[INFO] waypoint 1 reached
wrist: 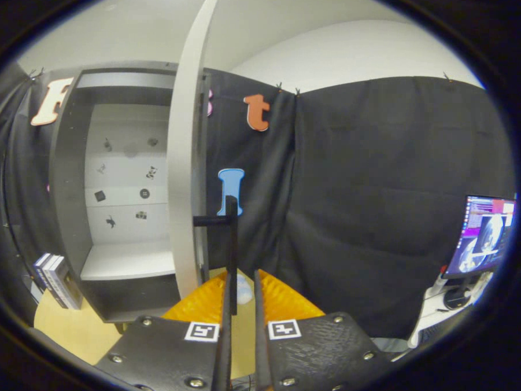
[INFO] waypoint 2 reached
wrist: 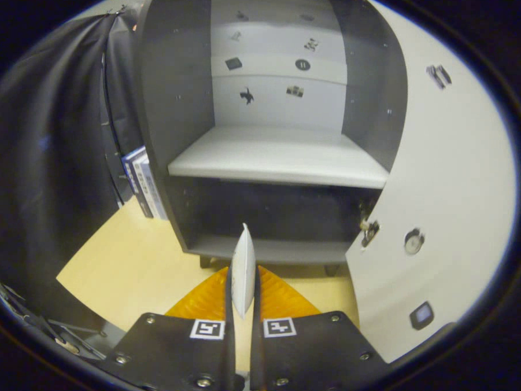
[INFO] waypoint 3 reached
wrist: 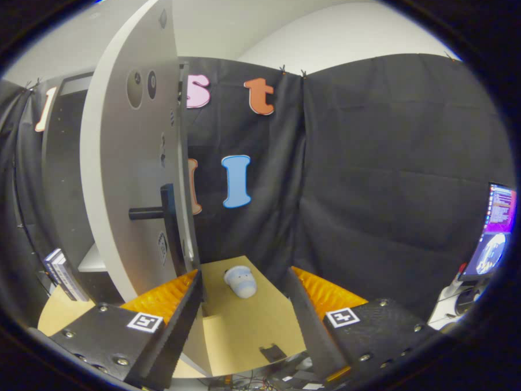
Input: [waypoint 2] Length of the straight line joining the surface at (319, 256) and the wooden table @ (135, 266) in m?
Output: About 0.488 m
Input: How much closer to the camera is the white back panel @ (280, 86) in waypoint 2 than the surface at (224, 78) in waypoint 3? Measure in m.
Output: 0.486 m
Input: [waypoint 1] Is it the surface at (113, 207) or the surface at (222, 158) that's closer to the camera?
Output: The surface at (113, 207)
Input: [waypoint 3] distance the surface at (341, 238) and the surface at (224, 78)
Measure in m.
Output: About 1.205 m
